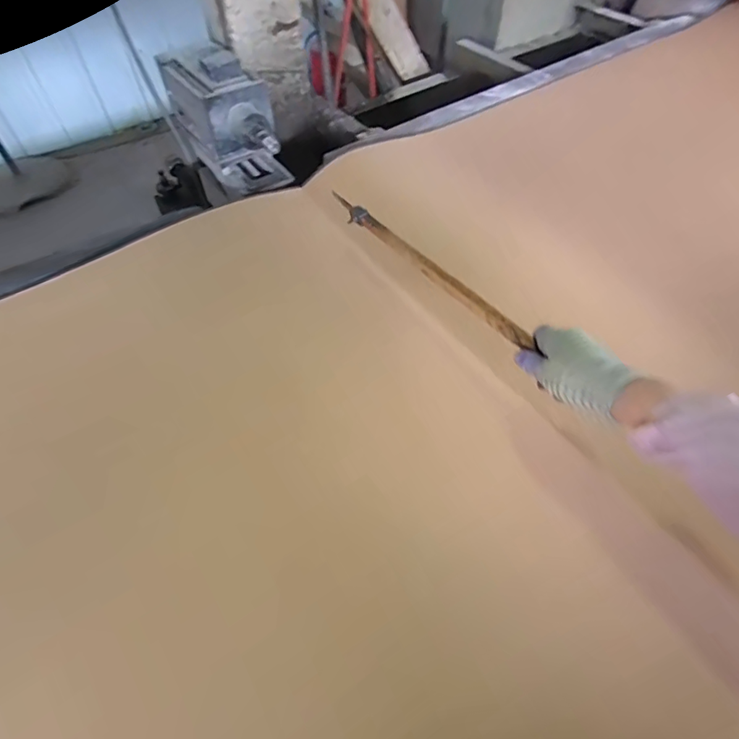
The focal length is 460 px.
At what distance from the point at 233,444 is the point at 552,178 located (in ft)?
3.594

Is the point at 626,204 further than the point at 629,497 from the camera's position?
Yes

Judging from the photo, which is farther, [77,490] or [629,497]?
[629,497]

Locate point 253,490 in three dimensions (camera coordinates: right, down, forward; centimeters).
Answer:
(-13.7, 14.2, 54.7)

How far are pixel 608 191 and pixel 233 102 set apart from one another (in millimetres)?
922

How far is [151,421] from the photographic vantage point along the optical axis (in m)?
0.506

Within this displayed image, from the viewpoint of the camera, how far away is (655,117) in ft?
4.389

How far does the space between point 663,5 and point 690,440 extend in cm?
235.6

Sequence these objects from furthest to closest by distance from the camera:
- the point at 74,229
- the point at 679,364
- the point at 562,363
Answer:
the point at 74,229 → the point at 679,364 → the point at 562,363

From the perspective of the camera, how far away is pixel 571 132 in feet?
4.208

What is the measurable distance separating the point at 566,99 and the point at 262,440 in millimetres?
1340

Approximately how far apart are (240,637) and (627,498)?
482 mm

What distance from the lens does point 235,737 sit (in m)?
0.395

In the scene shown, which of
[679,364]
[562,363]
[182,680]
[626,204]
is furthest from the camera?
[626,204]

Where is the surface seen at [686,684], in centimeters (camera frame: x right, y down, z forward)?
(32.9, 32.7, 48.2)

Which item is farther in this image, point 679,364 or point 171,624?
point 679,364

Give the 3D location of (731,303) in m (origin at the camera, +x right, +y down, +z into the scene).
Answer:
(0.741, -0.136, 0.949)

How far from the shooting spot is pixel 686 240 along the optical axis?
1016 millimetres

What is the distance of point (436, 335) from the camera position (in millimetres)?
754

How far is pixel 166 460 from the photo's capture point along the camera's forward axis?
1.630ft

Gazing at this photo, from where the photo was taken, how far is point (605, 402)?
0.433 m

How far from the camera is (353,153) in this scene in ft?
3.580

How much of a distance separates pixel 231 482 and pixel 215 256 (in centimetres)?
29.1
